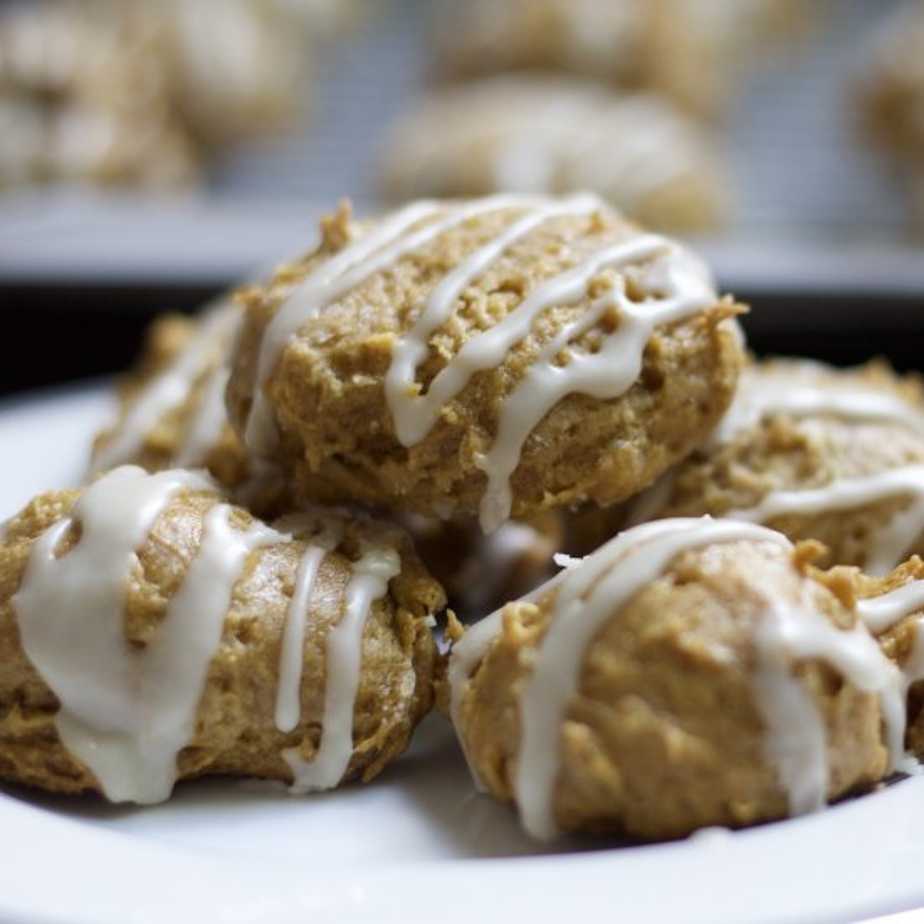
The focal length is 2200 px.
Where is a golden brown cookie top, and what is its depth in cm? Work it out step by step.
Position in the image: (476, 346)
Edges: (229, 392), (733, 306)
Size in pixels = sqrt((733 - 229)**2 + (392 - 306)**2) = 511 px
Real size ~ 5.0 cm
Distance = focal length * real size / size in pixels = 2200 * 5.0 / 511 = 21.5 cm
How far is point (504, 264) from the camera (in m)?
0.22
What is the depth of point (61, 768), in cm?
20.2
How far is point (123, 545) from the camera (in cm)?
20.3
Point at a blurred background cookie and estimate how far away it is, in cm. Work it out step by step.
Position in the image: (556, 148)
Edges: (392, 131), (721, 168)
Size in pixels = sqrt((721 - 392)**2 + (168 - 131)**2) = 331 px
Real size ~ 6.6 cm
Distance = focal length * real size / size in pixels = 2200 * 6.6 / 331 = 43.9 cm
